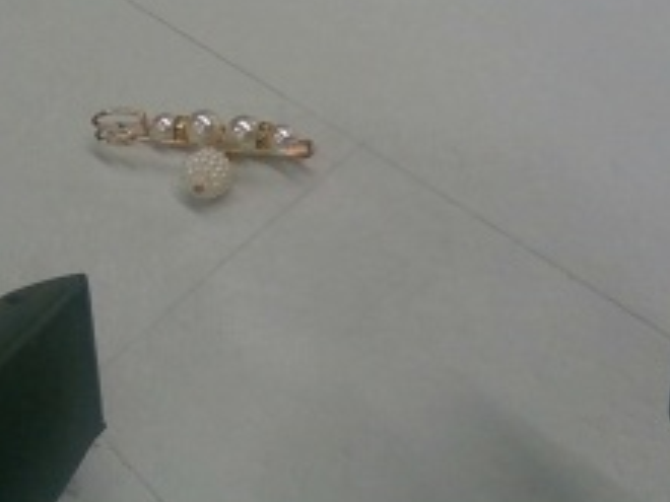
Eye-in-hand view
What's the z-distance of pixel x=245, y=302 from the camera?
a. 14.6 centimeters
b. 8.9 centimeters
a
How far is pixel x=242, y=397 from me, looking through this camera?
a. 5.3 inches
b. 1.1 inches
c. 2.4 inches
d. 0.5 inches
a
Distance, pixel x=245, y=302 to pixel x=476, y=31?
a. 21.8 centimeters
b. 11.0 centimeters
b
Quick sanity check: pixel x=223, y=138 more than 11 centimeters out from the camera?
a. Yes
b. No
a
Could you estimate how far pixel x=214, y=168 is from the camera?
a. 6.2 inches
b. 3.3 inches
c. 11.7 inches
a
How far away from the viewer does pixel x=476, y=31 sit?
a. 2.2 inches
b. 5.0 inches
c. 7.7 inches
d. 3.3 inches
c
